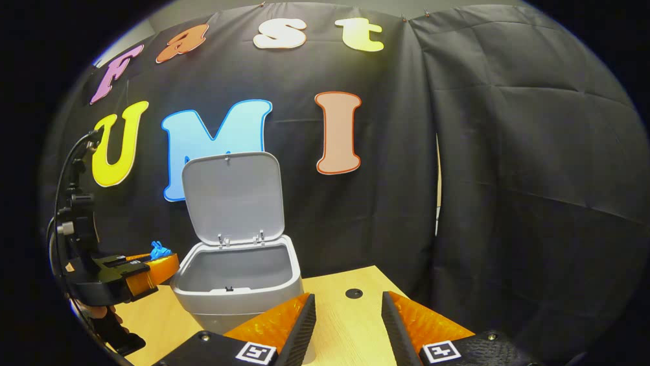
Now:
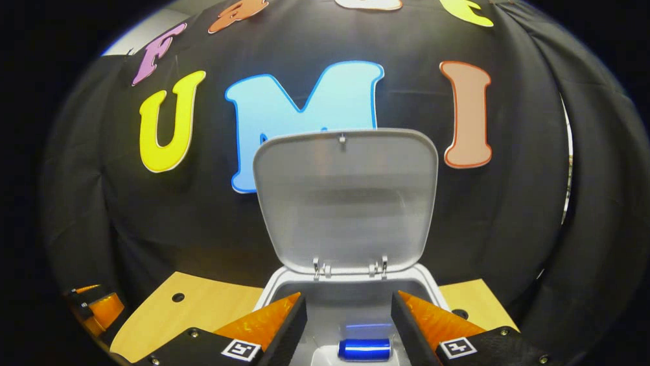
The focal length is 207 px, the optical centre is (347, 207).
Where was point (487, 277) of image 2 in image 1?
[379, 263]
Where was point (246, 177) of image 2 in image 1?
[176, 189]
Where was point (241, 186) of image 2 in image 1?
[171, 196]
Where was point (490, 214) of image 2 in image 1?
[365, 209]
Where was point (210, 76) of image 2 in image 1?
[152, 106]
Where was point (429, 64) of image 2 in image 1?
[308, 97]
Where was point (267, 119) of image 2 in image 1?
[190, 145]
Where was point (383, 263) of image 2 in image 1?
[261, 235]
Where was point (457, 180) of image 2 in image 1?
[332, 184]
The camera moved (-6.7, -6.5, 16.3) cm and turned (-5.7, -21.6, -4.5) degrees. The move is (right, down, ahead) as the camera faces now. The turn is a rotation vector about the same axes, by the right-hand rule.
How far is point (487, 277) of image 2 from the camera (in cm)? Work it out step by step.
Match in image 1: (379, 263)
Lens distortion: too large to triangulate
Estimated depth ≈ 53.0 cm
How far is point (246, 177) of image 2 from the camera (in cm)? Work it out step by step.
Match in image 1: (176, 189)
Lens distortion: too large to triangulate
Estimated depth ≈ 39.9 cm
